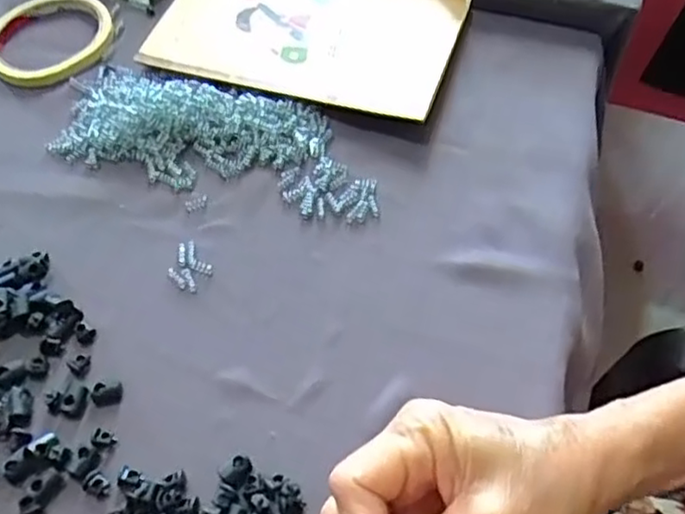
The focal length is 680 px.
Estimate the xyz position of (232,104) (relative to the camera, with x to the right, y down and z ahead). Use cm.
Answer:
(-7.2, -10.0, 43.9)

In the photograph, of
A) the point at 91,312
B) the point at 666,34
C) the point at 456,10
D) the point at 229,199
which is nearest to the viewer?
the point at 91,312

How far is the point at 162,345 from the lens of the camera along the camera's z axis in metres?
0.355

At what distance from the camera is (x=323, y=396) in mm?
339

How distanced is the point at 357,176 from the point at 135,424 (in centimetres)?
19.6

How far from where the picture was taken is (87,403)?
33.1 centimetres

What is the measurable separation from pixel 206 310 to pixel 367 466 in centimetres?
14.7

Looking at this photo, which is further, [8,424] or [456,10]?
[456,10]

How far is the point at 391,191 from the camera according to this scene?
0.410 metres

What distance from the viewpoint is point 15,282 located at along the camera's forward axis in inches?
14.29

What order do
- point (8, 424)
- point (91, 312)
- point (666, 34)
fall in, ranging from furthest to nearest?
point (666, 34)
point (91, 312)
point (8, 424)

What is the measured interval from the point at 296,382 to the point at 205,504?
0.235 feet

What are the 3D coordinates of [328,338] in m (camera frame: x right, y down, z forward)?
(-0.008, 0.042, 0.356)

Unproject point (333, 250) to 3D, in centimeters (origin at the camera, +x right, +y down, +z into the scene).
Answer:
(-0.5, -0.4, 38.8)

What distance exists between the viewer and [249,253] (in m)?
0.386

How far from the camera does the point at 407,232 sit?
394 millimetres

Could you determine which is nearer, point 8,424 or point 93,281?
point 8,424

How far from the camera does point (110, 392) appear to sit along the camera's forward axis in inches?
13.20

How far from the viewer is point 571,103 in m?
0.465

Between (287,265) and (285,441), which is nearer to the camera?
(285,441)

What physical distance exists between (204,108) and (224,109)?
0.043 ft

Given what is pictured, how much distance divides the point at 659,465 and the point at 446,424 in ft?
0.300

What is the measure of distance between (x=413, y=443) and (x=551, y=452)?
0.051 metres
